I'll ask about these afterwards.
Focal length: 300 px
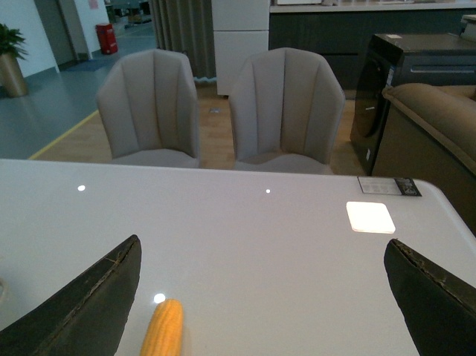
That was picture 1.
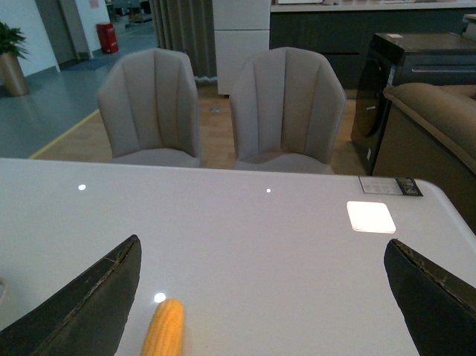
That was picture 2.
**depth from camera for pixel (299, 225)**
0.63 m

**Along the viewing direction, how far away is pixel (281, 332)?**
0.43 m

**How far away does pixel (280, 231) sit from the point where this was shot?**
0.61 m

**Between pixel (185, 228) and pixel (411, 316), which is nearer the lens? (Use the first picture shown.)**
Pixel (411, 316)

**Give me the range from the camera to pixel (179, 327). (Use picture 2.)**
0.39 m

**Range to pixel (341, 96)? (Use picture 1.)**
1.13 m

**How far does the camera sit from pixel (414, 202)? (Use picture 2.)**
0.69 m

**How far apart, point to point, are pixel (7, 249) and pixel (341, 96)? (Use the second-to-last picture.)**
1.11 m

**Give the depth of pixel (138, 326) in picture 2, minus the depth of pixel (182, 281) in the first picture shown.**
-0.08 m

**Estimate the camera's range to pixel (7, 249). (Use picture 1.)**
0.57 m

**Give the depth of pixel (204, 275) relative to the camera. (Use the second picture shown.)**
0.51 m

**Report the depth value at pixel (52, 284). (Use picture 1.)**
0.50 m

